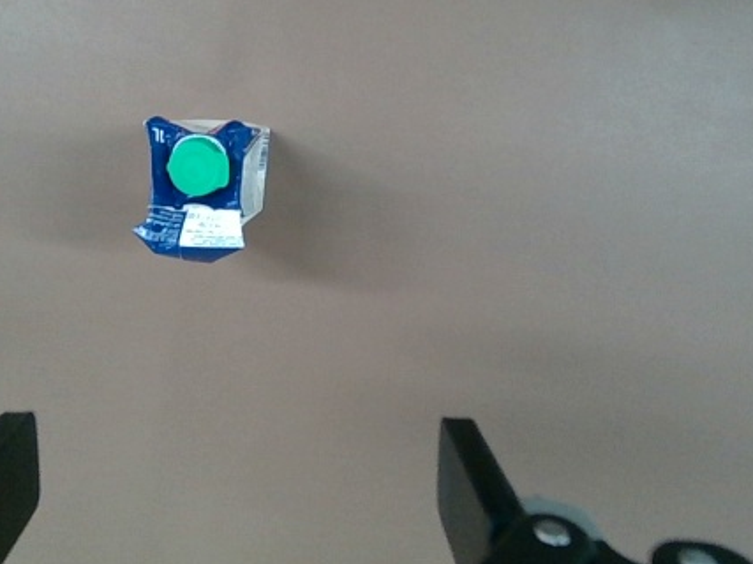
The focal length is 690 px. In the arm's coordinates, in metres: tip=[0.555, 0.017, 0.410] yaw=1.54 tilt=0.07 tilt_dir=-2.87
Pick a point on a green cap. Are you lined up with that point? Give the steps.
Green cap: at (198, 164)
Where the gripper would land: (283, 231)
Error right in the picture ≈ -0.042 m
Error up in the picture ≈ 0.062 m
Picture right, in the arm's axes = (cos(yaw), sin(yaw)) = (cos(1.54), sin(1.54)) = (0.031, 1.000)
Picture up, in the arm's axes = (-sin(yaw), cos(yaw)) = (-1.000, 0.031)
Move = error right * picture right + error up * picture up = -0.042 * (0.031, 1.000) + 0.062 * (-1.000, 0.031) = (-0.063, -0.040) m
Goal = tip + move = (0.555, 0.017) + (-0.063, -0.040) = (0.492, -0.023) m
Length of the move = sqrt((-0.063)^2 + (-0.040)^2) = 0.075 m
Lined up (within 0.02 m)? 0.075 >= 0.02, so no
